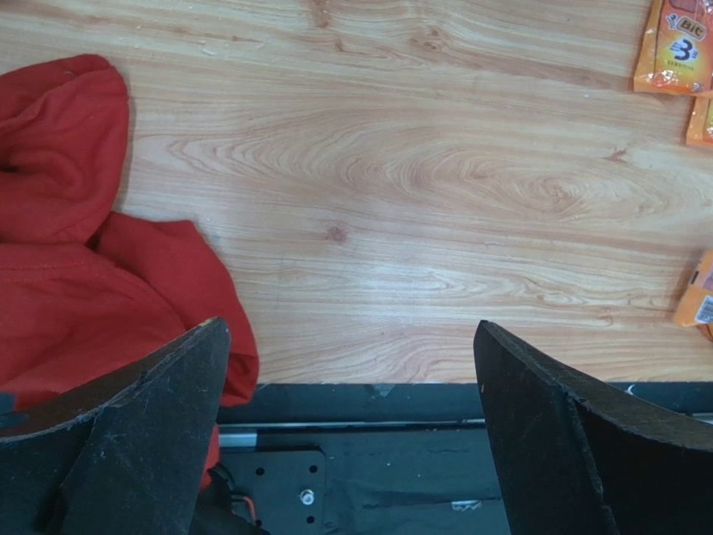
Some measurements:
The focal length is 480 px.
| the surface at (238, 457) camera distance (cm) | 35.3 |
| 3D dist the surface at (529, 118) to the surface at (238, 457) (cm) | 35.6 |
| the surface at (529, 75) camera range (cm) | 40.1 |
| closer to viewer the surface at (116, 444) vs the surface at (160, 250) | surface at (116, 444) |
